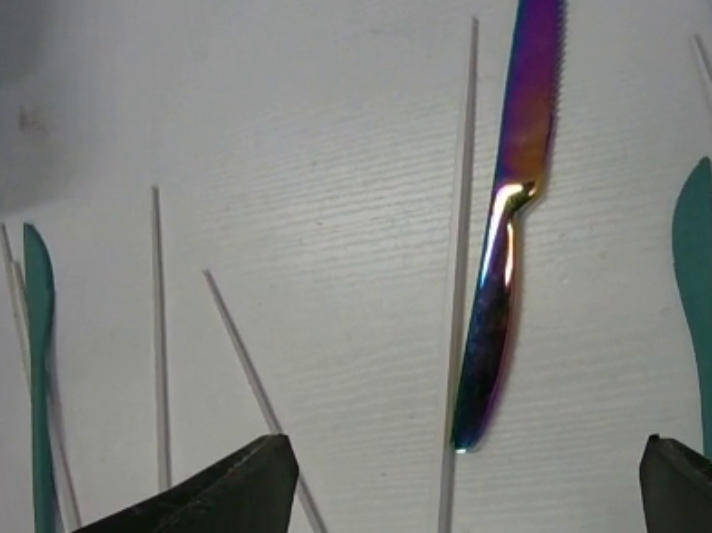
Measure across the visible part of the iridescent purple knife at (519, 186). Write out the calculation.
Actual size ≈ 1.9 cm
Endpoints: (493, 183), (542, 190)
Size in the image = √((542 - 493)² + (190 - 183)²) = 49 px
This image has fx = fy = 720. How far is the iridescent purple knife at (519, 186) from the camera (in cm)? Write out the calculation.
Distance = focal length × actual size / size in the image = 720 × 1.9 / 49 = 27.9 cm
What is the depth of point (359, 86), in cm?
29.3
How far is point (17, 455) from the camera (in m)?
0.37
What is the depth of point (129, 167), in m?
0.34
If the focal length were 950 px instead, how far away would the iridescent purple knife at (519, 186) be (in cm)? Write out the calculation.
Distance = focal length × actual size / size in the image = 950 × 1.9 / 49 = 36.8 cm
